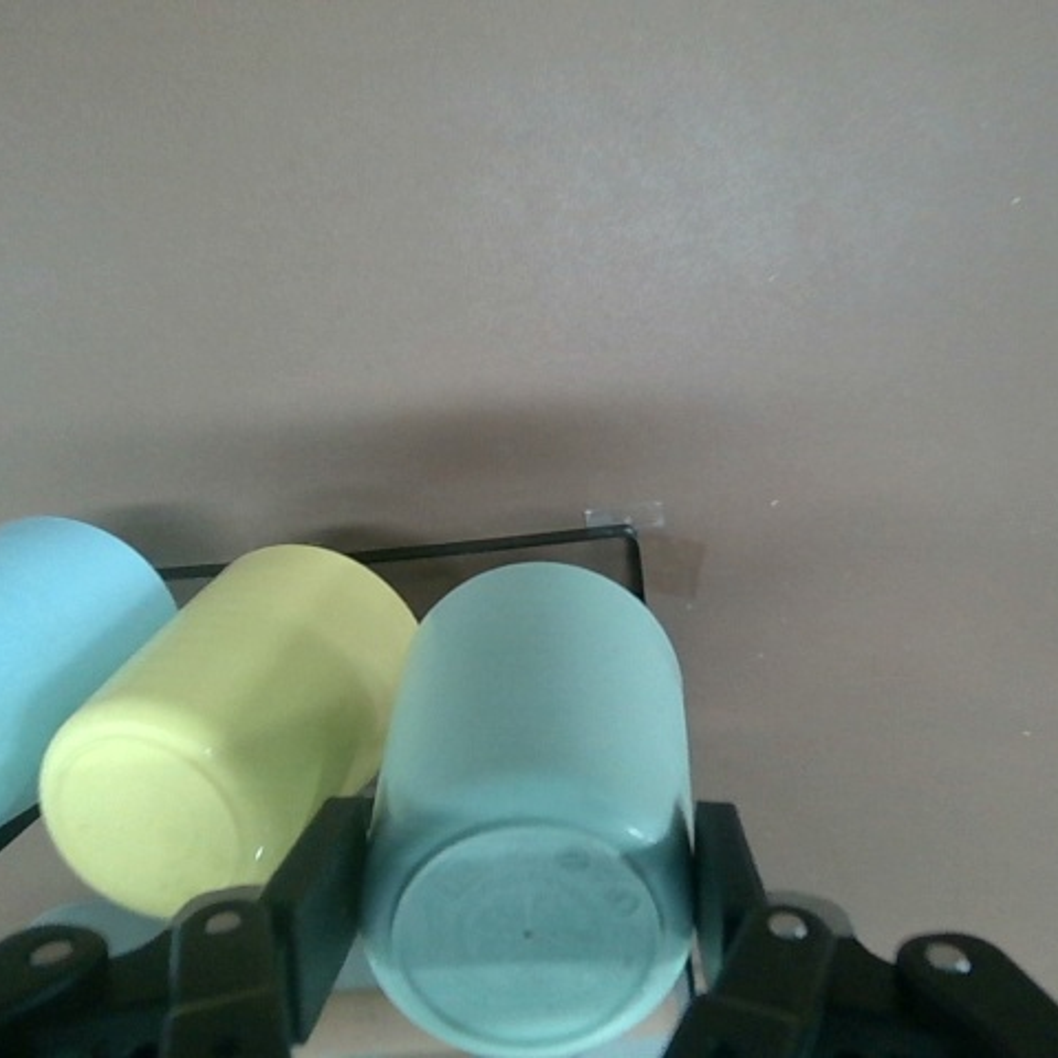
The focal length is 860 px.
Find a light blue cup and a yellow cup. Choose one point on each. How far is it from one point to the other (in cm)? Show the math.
Light blue cup: pixel (525, 913), depth ~ 13.7 cm
Yellow cup: pixel (186, 776), depth ~ 18.0 cm
Offset across the image ~ 7.6 cm
Depth offset = 18.0 - 13.7 = 4.3 cm
Total distance = sqrt(offset across the image**2 + depth offset**2) = sqrt(7.6**2 + 4.3**2) = 8.7 cm
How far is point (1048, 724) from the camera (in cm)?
35.6
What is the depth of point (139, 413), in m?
0.317
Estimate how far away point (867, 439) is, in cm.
32.4
